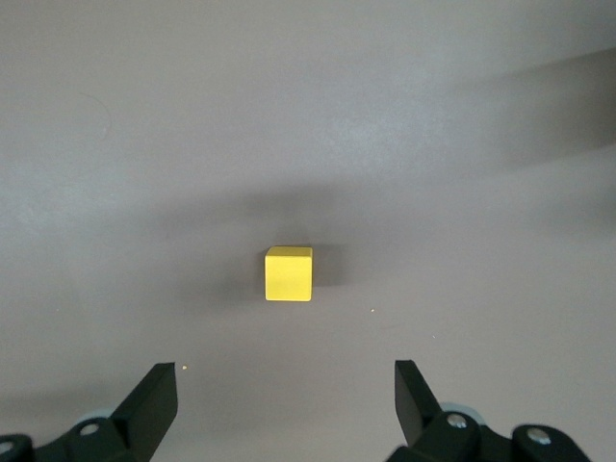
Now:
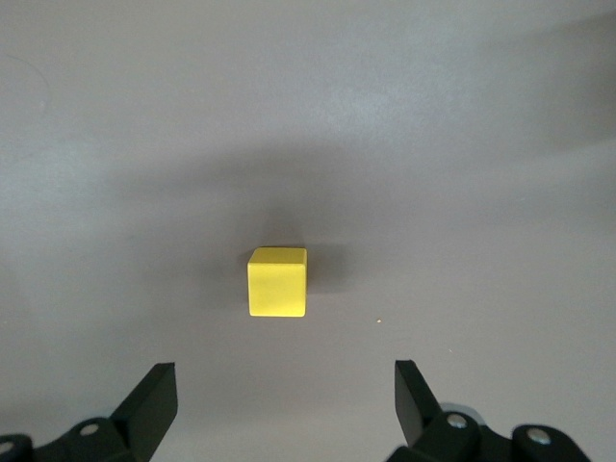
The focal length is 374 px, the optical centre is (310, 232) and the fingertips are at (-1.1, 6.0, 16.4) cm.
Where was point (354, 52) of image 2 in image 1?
[351, 91]
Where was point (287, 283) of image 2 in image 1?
[296, 271]
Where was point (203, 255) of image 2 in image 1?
[227, 253]
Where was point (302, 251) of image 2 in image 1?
[309, 249]
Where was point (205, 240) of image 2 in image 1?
[229, 240]
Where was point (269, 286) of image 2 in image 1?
[281, 274]
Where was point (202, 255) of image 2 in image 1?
[226, 253]
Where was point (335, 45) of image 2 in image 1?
[336, 86]
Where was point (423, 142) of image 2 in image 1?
[407, 161]
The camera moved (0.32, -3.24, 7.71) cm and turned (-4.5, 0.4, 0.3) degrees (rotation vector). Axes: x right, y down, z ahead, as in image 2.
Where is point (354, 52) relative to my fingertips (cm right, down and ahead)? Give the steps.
Match in image 1: (351, 91)
Lens distortion: small
Corrected for the turn = (351, 91) rotated by (4.5, -0.4, -0.3) degrees = (349, 56)
Disparity in x = 349 − 354 = -5 px, too small to triangulate
Depth ≈ 31.7 cm
Right of the camera ≈ 3.8 cm
Down from the camera ≈ -15.4 cm
From the fingertips = (right, down, depth) − fingertips = (3.8, -15.4, 31.7) − (-1.1, 6.0, 16.4) = (4.9, -21.4, 15.3) cm
Between the fingers? no
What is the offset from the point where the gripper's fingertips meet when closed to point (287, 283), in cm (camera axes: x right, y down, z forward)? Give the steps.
Match in image 1: (296, 271)
Lens distortion: small
Corrected for the turn = (296, 271) rotated by (4.5, -0.4, -0.3) degrees = (294, 242)
Disparity in y = 242 − 283 = -41 px
Pixels from centre = 242 − 232 = 10 px
Depth = (focal length × move down − pixels from centre × move ahead) ÷ disparity = (374 × (-3.24) − 10 × 7.71) ÷ (-41) = (-1211.76 − 77.1) ÷ (-41) = -1288.86 ÷ (-41) = 31.4 cm
Right of the camera = (x − centre x) × depth ÷ focal length = (287 − 310) × 31.4 ÷ 374 = -1.9 cm
Down from the camera = (y − centre y) × depth ÷ focal length = (283 − 232) × 31.4 ÷ 374 = 4.3 cm
From the fingertips = (right, down, depth) − fingertips = (-1.9, 4.3, 31.4) − (-1.1, 6.0, 16.4) = (-0.8, -1.7, 15.0) cm
Between the fingers? no
